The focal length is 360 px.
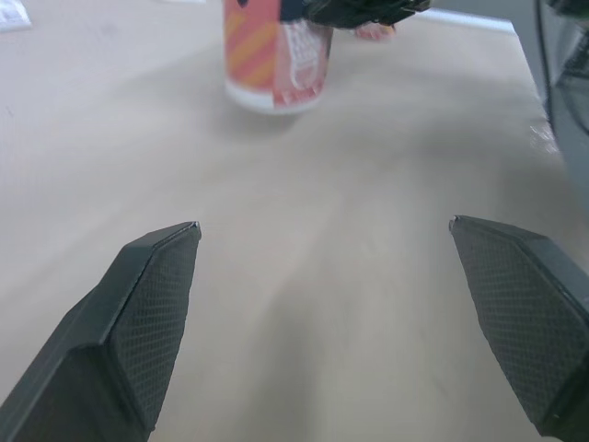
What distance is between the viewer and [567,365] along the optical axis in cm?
6.0

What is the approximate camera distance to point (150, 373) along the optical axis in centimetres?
6.7

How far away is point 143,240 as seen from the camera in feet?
0.26

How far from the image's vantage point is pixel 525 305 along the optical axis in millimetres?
70

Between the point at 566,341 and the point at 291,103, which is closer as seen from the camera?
the point at 566,341

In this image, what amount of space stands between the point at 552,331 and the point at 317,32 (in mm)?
213

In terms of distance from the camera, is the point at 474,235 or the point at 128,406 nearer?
the point at 128,406

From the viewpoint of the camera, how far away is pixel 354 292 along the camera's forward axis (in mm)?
184

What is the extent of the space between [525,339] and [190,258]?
76 mm

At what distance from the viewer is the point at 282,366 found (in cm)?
15.0

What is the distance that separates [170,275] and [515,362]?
0.243 ft

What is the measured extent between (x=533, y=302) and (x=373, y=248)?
14.2cm

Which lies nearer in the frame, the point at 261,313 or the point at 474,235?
the point at 474,235

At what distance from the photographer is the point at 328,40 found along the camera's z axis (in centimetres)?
23.8

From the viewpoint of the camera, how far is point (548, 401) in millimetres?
63

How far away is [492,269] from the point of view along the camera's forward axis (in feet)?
0.27

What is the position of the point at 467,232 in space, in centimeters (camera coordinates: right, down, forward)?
(4.5, 0.4, 9.5)

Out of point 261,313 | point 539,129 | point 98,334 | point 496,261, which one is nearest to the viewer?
point 98,334

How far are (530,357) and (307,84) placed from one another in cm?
21.7

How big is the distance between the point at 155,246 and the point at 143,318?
1.6 cm

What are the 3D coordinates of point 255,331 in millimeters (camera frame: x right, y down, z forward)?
(-18, 50, 162)

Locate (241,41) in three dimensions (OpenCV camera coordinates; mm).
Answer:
(-35, -112, 229)

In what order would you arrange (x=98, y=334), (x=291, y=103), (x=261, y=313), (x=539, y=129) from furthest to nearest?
(x=539, y=129) > (x=291, y=103) > (x=261, y=313) > (x=98, y=334)
